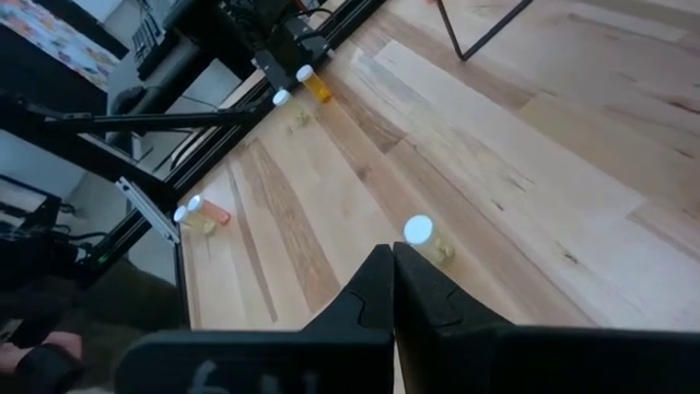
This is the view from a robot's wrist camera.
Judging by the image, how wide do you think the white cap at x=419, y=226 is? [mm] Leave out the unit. 25
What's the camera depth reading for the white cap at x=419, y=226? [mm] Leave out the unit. 304
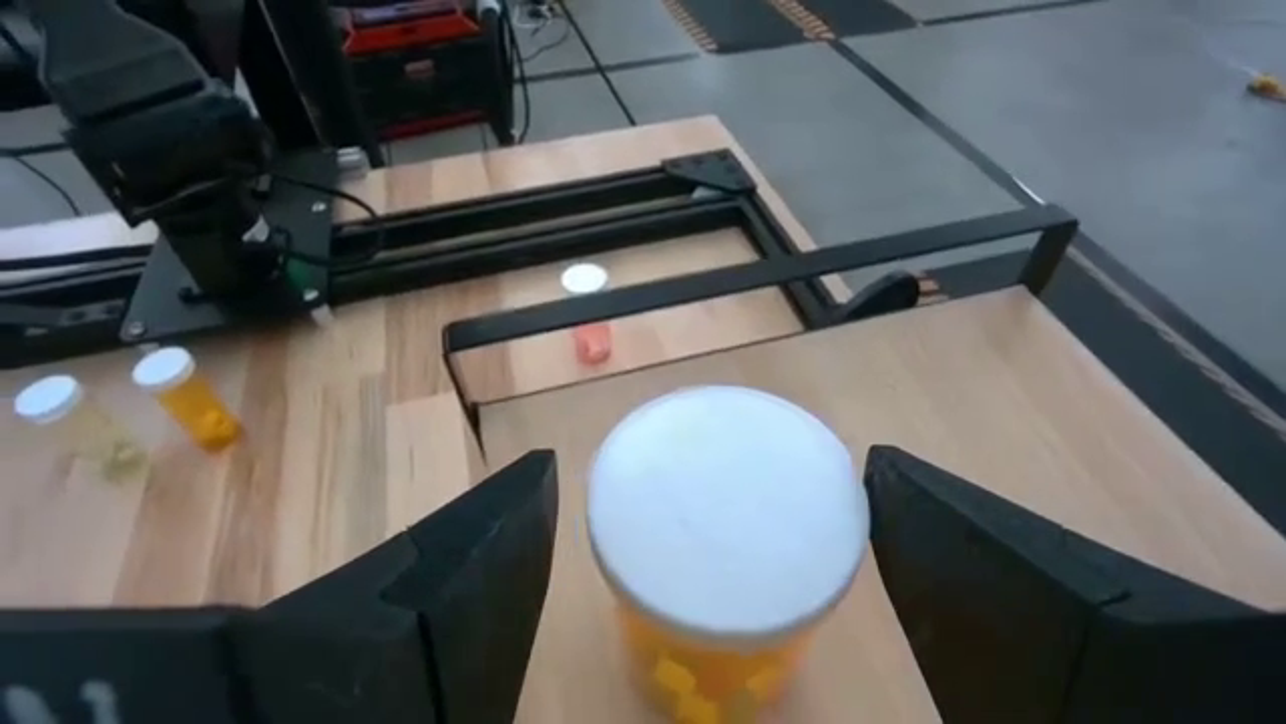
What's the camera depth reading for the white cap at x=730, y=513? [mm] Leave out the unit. 100
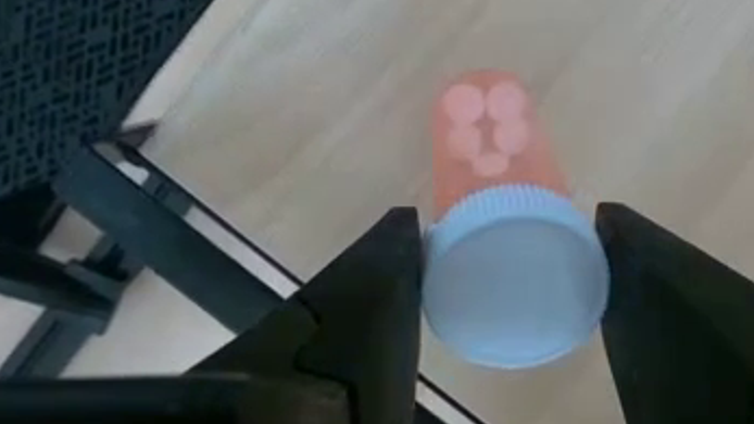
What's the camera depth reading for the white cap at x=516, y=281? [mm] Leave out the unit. 93
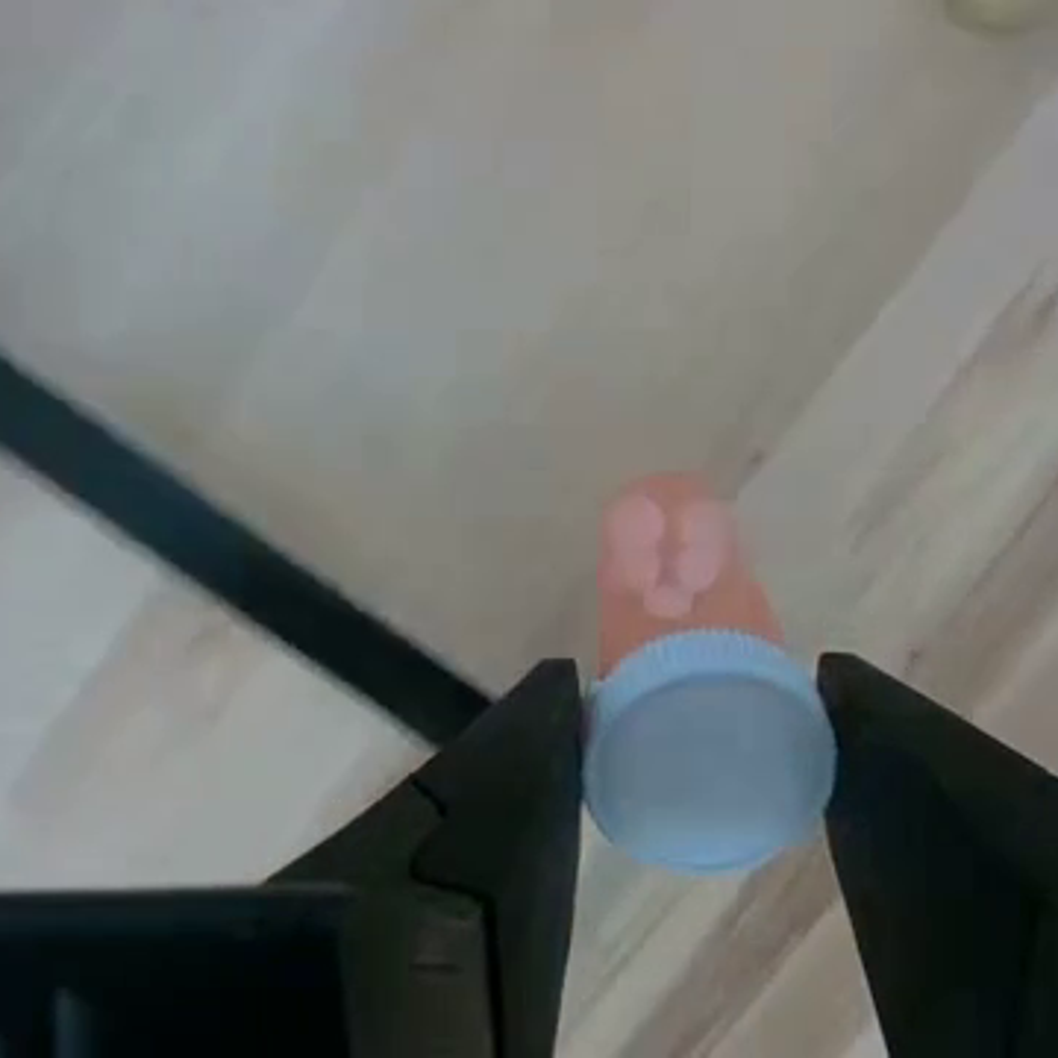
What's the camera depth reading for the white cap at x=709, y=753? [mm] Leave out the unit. 93
